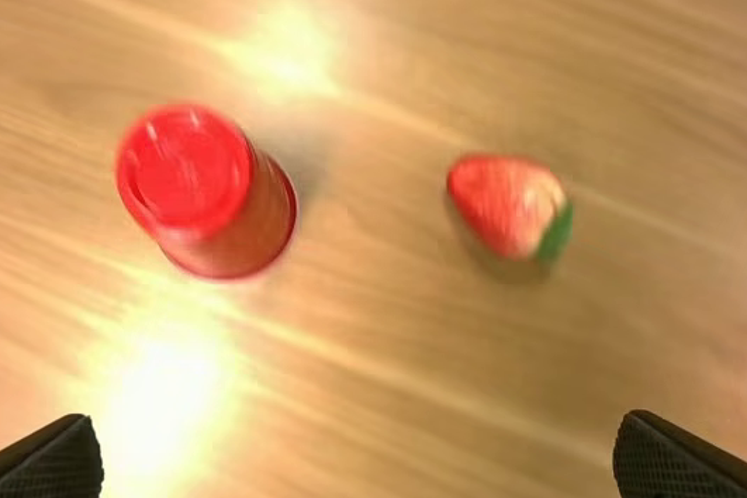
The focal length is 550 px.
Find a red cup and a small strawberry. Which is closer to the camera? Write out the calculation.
Red cup: at (214, 201), depth ~ 24.9 cm
Small strawberry: at (511, 199), depth ~ 32.6 cm
Depths: 24.9 < 32.6
Answer: red cup
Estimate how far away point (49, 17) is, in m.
0.362
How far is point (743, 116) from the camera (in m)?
0.388
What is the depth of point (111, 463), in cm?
34.3
